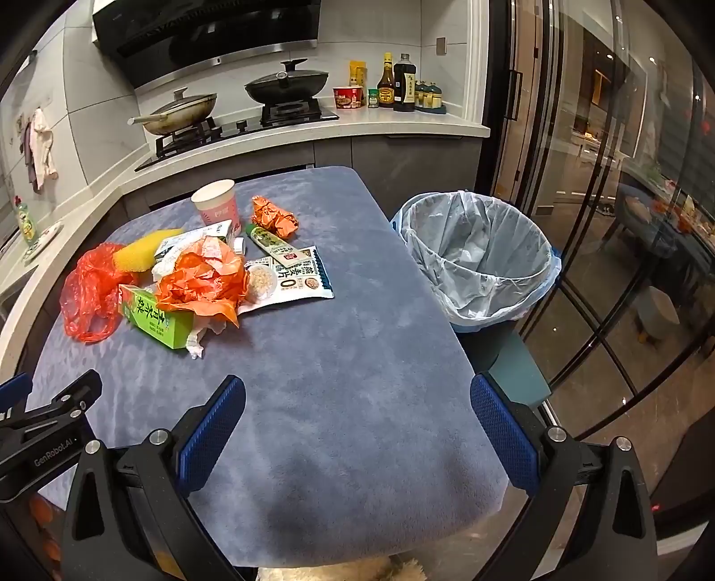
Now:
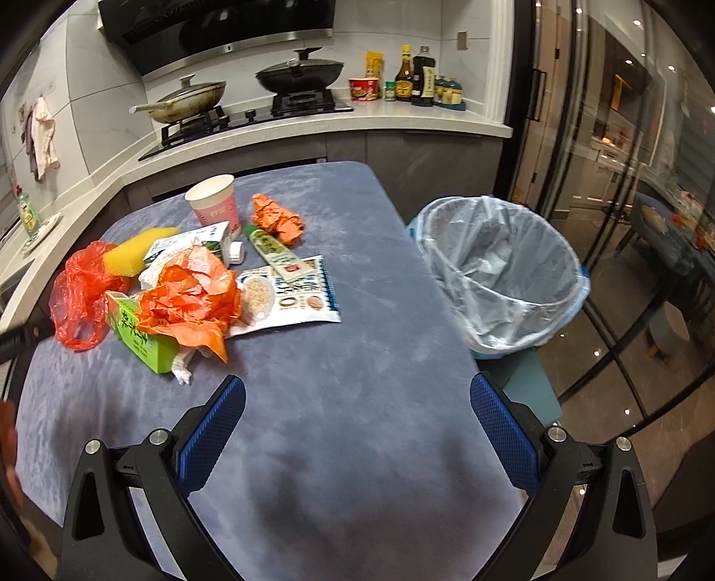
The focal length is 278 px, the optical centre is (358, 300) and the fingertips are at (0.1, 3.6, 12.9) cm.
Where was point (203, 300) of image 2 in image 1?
[215, 282]
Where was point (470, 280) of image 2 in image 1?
[446, 261]
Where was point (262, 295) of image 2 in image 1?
[265, 279]
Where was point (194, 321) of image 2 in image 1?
[207, 301]
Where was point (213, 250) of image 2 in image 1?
[223, 241]
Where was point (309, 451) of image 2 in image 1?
[311, 404]
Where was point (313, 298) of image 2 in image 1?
[310, 279]
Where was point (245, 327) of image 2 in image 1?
[251, 306]
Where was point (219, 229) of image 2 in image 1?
[224, 226]
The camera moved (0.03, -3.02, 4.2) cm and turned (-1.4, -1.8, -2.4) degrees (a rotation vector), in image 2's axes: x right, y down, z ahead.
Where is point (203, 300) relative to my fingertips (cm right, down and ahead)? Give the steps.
Match in image 1: (215, 282)
Lens distortion: too large to triangulate
Depth by eye ≈ 21.5 cm
Right of the camera ≈ -13.5 cm
Down from the camera ≈ -0.1 cm
From the fingertips = (right, down, depth) − fingertips = (-13.5, -0.1, 21.5) − (0.1, 3.6, 12.9) = (-13.6, -3.7, 8.6) cm
Between the fingers? no
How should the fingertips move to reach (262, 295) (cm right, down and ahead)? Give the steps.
Match in image 1: (265, 279)
Lens distortion: small
Without the rotation = (265, 279) rotated by (1.4, 1.8, 2.4) degrees = (276, 269)
Parallax in y = 269 − 295 = -26 px
Pixels from centre = 269 − 300 = -31 px
Depth = (focal length × move down − pixels from centre × move ahead) ÷ parallax = (278 × (-3.02) − (-31) × 4.2) ÷ (-26) = (-839.56 − (-130.2)) ÷ (-26) = -709.36 ÷ (-26) = 27.3 cm
Right of the camera ≈ -9.9 cm
Down from the camera ≈ -0.6 cm
From the fingertips = (right, down, depth) − fingertips = (-9.9, -0.6, 27.3) − (0.1, 3.6, 12.9) = (-10.0, -4.2, 14.4) cm
Between the fingers? no
